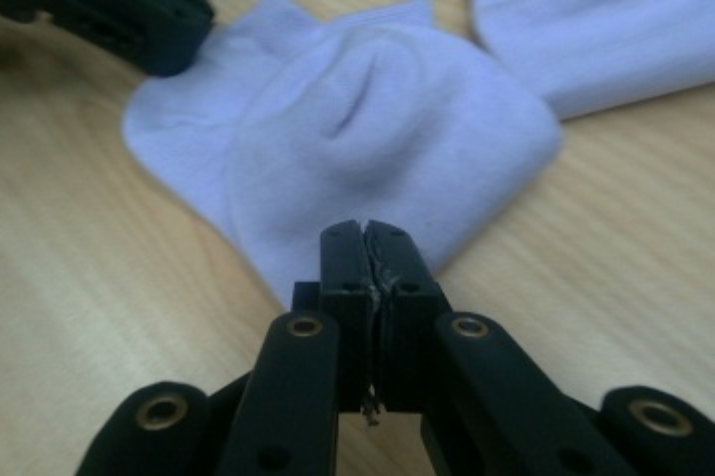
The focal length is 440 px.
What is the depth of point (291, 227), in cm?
10.2
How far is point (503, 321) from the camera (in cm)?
10.8
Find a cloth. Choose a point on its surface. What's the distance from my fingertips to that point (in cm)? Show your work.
Where the fingertips would meet: pixel (352, 265), depth ~ 11.2 cm
Cloth: pixel (341, 121), depth ~ 11.0 cm
Ahead = object depth - fingertip depth = 11.0 - 11.2 = -0.2 cm
Right of the fingertips ~ -0.3 cm
Down from the fingertips ~ -3.7 cm
Total distance = sqrt(ahead**2 + right**2 + down**2) = sqrt((-0.2)**2 + (-0.3)**2 + (-3.7)**2) = 3.7 cm
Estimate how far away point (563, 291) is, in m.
0.11
